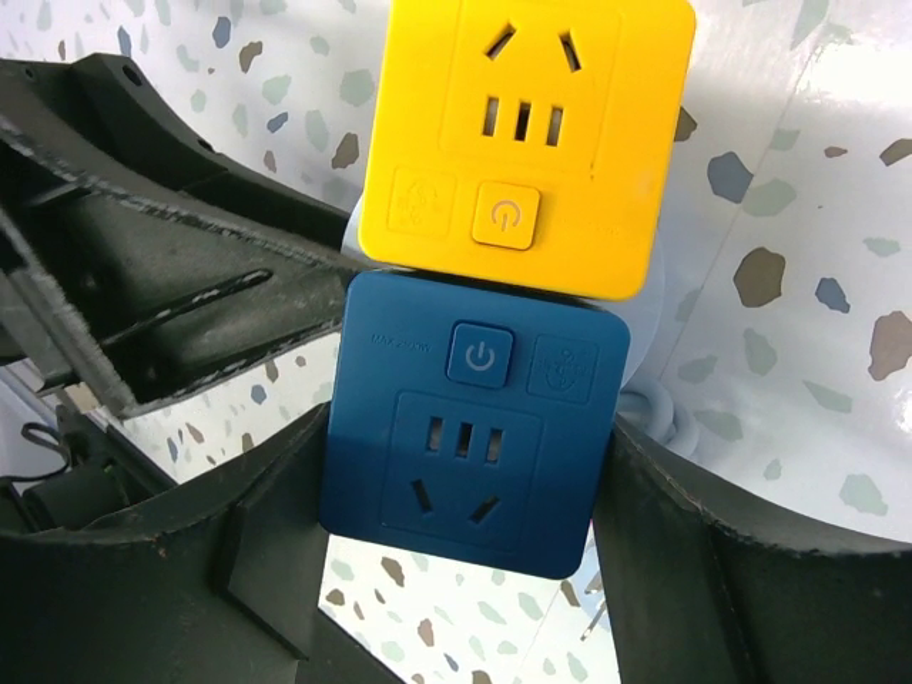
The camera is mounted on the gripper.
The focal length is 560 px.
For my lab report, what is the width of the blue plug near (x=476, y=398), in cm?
I'd put it at 5.7 cm.

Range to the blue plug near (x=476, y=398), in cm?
Estimated at 11.3 cm.

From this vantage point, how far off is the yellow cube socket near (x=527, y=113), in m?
Close to 0.103 m.

